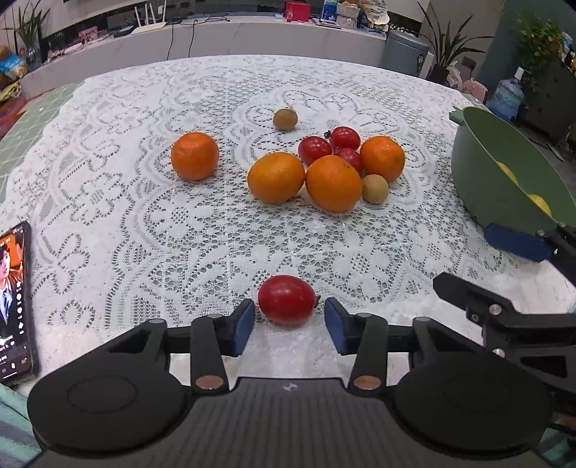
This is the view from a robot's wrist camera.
(1) Is it true that the grey bin at pixel (405, 54) is anywhere but the right half of the image?
Solution: no
(2) Would lifting the grey bin at pixel (405, 54) straight up in the picture leave it on the left side of the image?
Solution: no
(3) When a scanner sweeps this picture from top to bottom, does it reach the red tomato at pixel (287, 299) later than the kiwi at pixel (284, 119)?
Solution: yes
(4) A robot reported the red tomato at pixel (287, 299) as the more distant object compared with the kiwi. Was that report accurate?
Solution: no
(5) If objects in the photo were listed from top to bottom, which of the kiwi or the red tomato at pixel (287, 299) would come earlier?
Solution: the kiwi
(6) If both were the same real size, which would look bigger in the photo: the red tomato at pixel (287, 299) or the kiwi?
Solution: the red tomato
